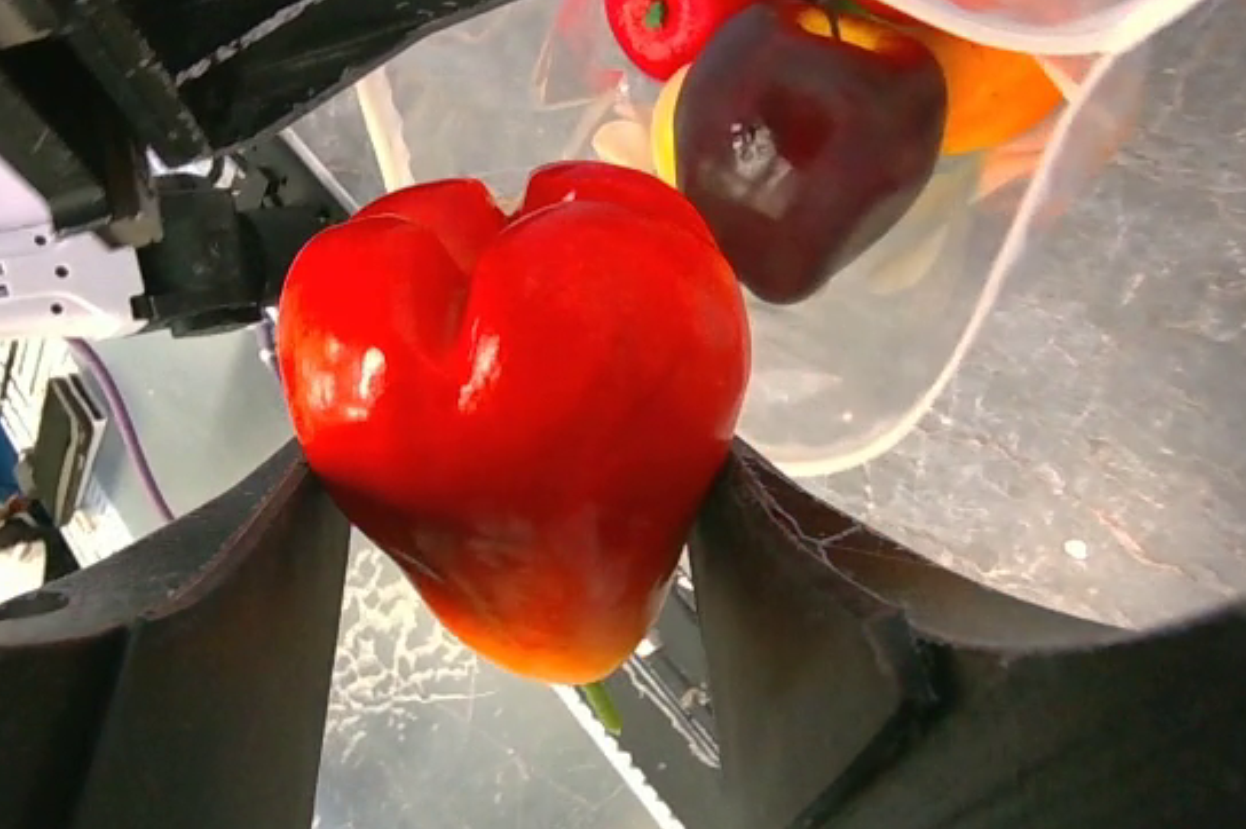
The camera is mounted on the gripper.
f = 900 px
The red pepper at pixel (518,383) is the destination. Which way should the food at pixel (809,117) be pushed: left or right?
Left
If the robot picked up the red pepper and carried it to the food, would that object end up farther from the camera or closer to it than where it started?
Farther
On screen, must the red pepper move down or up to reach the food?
Up
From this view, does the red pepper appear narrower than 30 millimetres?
Nope
